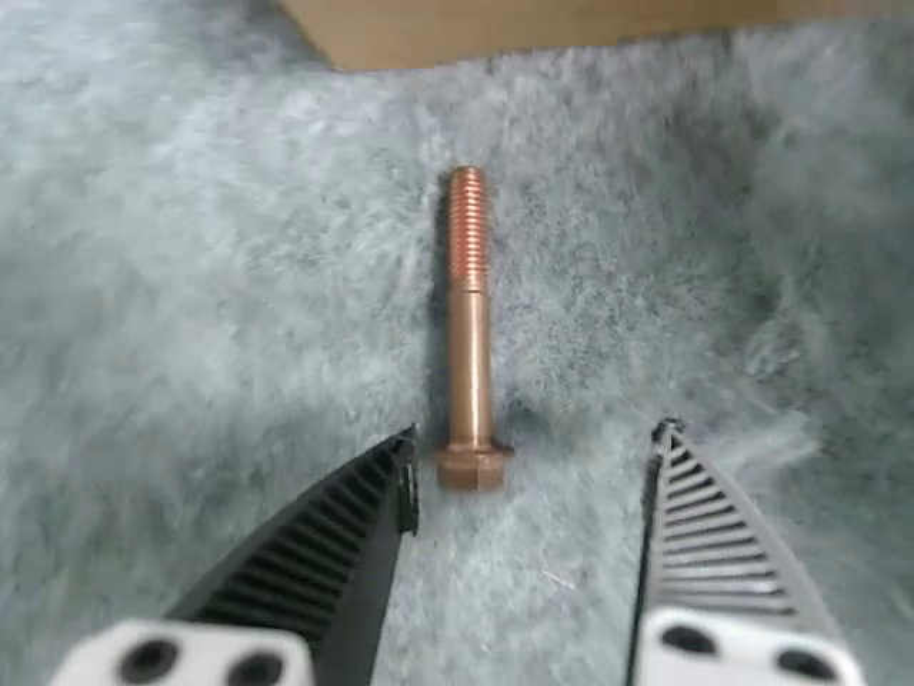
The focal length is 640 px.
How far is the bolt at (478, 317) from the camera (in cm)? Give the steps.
Physical size: about 6.9 cm
Opposite edges: (472, 488), (484, 178)
Size in the image = sqrt((484 - 472)^2 + (488 - 178)^2) = 310 px
Depth = focal length * physical size / size in the image = 640 * 6.9 / 310 = 14.2 cm
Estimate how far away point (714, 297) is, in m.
0.145
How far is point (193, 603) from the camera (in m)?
0.083
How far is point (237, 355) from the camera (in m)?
0.162
